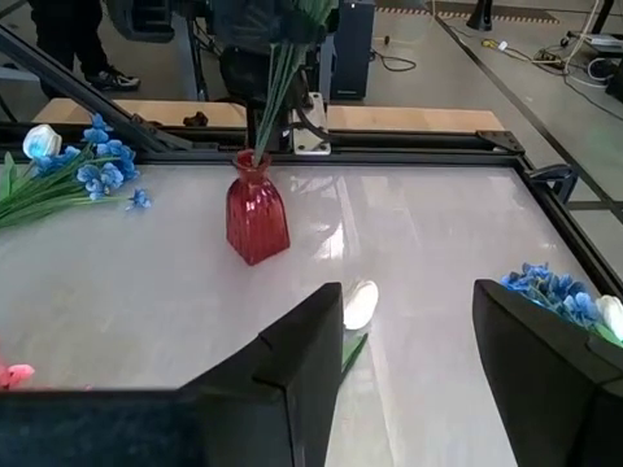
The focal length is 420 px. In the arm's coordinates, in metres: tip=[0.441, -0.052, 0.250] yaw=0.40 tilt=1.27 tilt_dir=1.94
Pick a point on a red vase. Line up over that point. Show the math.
Red vase: pixel (256, 218)
Going straight down, the gripper lands: below the picture
Error right in the picture ≈ -0.100 m
Error up in the picture ≈ 0.271 m
Picture right, in the arm's axes = (cos(yaw), sin(yaw)) = (cos(0.40), sin(0.40)) = (0.921, 0.389)
Picture up, in the arm's axes = (-sin(yaw), cos(yaw)) = (-0.389, 0.921)
Move = error right × picture right + error up × picture up = -0.100 × (0.921, 0.389) + 0.271 × (-0.389, 0.921) = (-0.198, 0.211) m
Goal = tip + move = (0.441, -0.052) + (-0.198, 0.211) = (0.243, 0.159) m
Distance to move = √((-0.198)² + 0.211²) = 0.289 m
Lined up before moving (within 0.02 m)? 0.289 ≥ 0.02, so no
